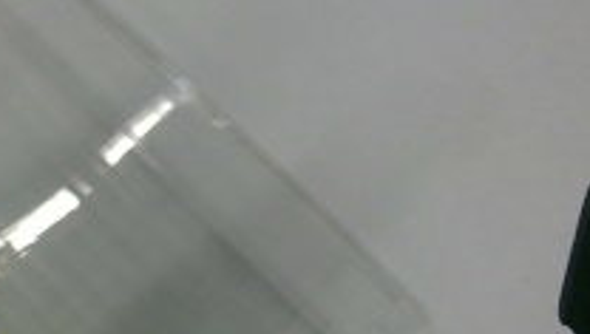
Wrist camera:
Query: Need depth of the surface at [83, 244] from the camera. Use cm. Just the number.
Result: 22.7
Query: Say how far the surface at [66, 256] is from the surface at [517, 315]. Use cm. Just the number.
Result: 17.4
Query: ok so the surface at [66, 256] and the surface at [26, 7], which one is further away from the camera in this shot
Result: surface at [26, 7]
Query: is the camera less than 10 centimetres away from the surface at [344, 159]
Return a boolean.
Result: False
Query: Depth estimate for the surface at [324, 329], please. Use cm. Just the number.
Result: 23.3
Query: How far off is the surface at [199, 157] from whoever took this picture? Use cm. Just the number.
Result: 24.8
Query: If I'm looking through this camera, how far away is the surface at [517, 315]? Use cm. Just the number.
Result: 24.9
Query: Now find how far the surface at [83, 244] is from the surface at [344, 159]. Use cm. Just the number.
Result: 11.0
